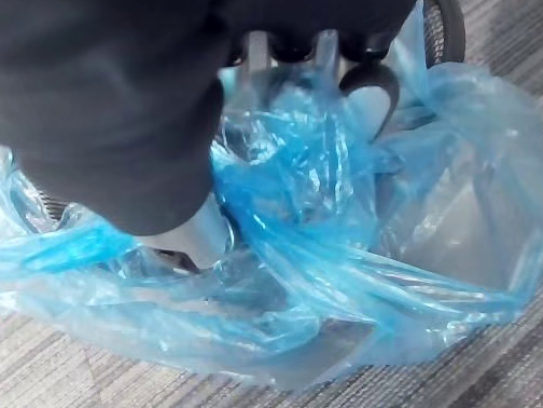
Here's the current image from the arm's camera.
Please report how much more distance separates the camera from pixel (386,270) than from pixel (52,162).
1: 3.5 in 2: 1.3 in 3: 0.8 in 4: 2.1 in
1
I want to know how far pixel (52,162) is from pixel (274,341).
1: 11.6 in 2: 5.2 in 3: 7.7 in
2
How far is pixel (541,342) from where the picture was taken?
1: 19.4 in 2: 54.9 in 3: 11.6 in 4: 32.7 in
3
how far away is pixel (488,62) from the camera in this shot
1: 17.9 in 2: 11.6 in
1
Estimate depth: pixel (274,341).
1: 6.1 in 2: 13.2 in
1
depth of pixel (518,307)
1: 1.4 in 2: 0.7 in 3: 5.8 in 4: 2.9 in
3
Quick one: depth of pixel (380,260)?
1: 5.5 in 2: 3.1 in
1
